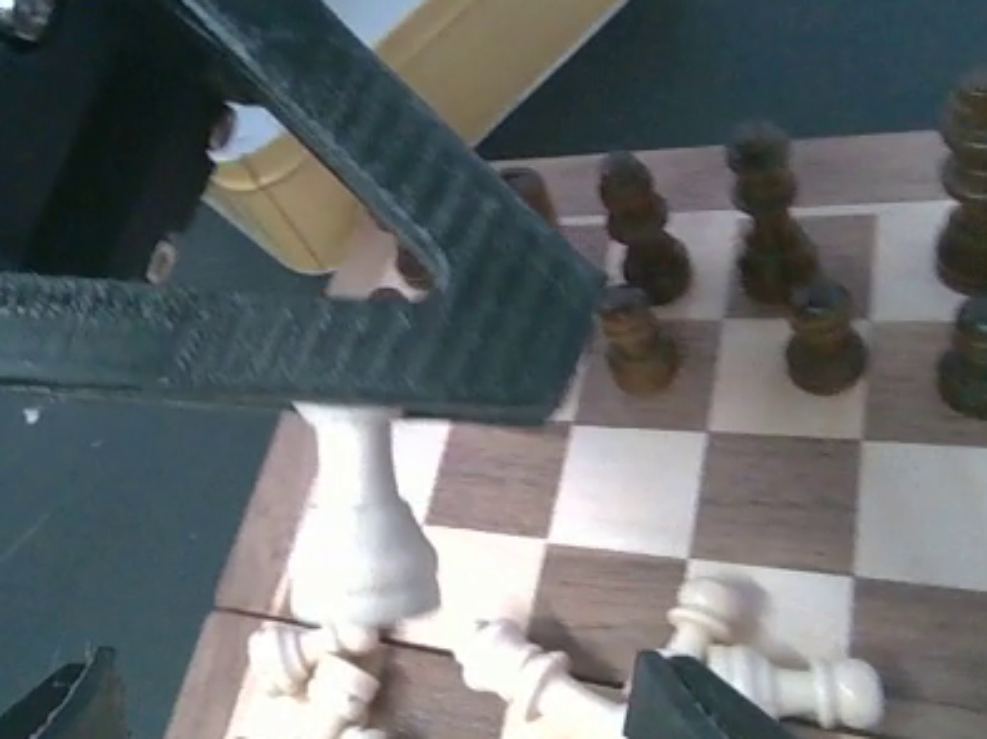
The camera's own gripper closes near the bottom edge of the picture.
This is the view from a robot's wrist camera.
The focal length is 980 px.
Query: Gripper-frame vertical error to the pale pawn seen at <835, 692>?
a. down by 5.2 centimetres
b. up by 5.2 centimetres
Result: a.
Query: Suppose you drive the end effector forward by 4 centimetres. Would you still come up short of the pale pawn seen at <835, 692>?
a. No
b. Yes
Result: b.
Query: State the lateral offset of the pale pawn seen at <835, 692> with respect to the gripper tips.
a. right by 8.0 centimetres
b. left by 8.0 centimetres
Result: a.
